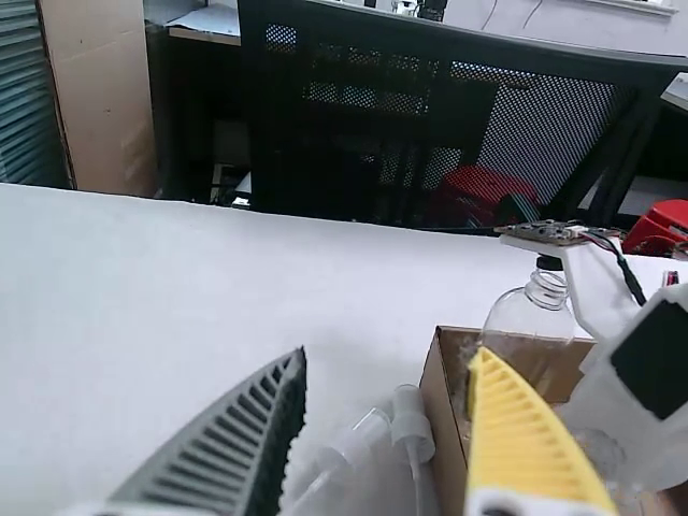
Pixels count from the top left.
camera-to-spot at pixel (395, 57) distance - 66 cm.
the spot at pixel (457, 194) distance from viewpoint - 80 cm.
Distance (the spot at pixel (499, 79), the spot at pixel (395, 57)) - 15 cm.
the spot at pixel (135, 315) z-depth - 40 cm.
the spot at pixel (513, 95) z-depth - 68 cm.
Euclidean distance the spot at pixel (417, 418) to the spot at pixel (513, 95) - 53 cm.
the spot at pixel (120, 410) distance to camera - 32 cm.
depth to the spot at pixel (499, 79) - 67 cm.
